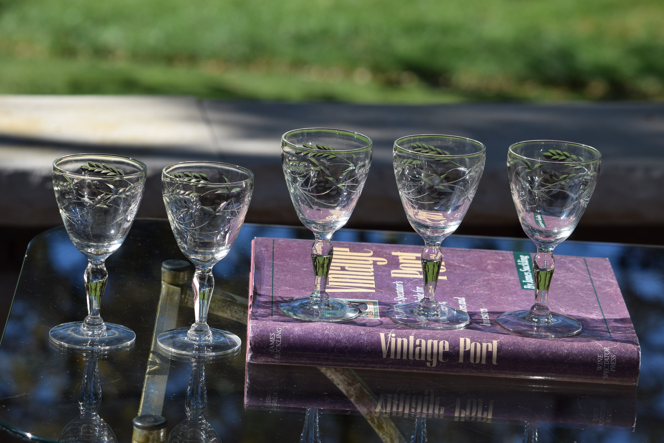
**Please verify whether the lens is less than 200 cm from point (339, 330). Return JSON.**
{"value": true}

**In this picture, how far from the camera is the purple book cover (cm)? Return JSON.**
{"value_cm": 83.6}

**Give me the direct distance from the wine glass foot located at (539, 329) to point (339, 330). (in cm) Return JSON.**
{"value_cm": 12.4}

